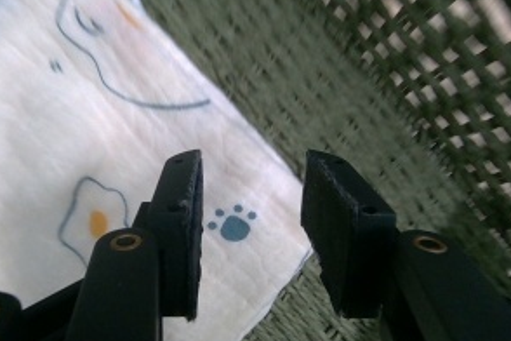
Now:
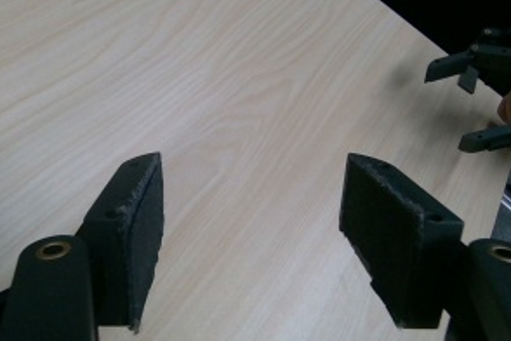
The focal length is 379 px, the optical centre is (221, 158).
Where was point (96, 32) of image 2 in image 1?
out of view
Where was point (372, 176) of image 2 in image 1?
on the gripper
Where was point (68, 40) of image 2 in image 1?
out of view
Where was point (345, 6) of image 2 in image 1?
out of view
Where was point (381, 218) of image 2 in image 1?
on the gripper
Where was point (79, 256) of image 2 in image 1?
on the gripper
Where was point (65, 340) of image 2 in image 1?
on the gripper
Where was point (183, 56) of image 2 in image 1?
out of view
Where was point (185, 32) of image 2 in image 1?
out of view
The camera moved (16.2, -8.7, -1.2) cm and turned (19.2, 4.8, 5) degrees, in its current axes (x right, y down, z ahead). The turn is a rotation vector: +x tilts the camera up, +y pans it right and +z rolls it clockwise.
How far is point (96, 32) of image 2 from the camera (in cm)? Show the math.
Match in image 1: out of view, so can't triangulate
Depth by eye: about 32.1 cm
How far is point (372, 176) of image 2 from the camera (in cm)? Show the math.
Match in image 1: it moves with the camera, so can't triangulate
Depth by eye: about 8.7 cm
